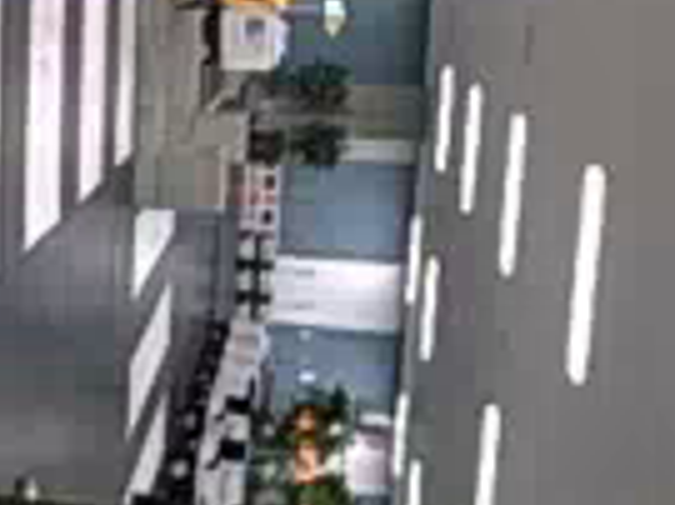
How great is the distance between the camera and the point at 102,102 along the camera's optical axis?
5.318 meters

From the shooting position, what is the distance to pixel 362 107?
40.700ft

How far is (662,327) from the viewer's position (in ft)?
17.749

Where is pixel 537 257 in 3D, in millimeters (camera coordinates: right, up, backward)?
(1303, -6, -7899)

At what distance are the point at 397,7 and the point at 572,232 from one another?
18.759ft

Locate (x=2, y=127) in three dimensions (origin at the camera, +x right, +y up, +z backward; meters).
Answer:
(-1.146, 0.424, -3.593)

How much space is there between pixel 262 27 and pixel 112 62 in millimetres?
3839

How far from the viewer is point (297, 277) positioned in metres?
12.857

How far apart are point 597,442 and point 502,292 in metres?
2.442

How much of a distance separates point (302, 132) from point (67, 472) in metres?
7.727

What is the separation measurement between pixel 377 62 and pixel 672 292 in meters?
7.485

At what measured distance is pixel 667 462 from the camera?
5.242 m

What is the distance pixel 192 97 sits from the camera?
8366mm

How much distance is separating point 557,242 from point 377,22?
5459 mm

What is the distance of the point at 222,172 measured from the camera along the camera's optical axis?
696.1 cm

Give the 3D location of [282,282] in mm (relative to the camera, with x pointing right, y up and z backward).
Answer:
(-676, -332, -12886)

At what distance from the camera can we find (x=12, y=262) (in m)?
3.923

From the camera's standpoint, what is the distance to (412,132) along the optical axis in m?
12.362
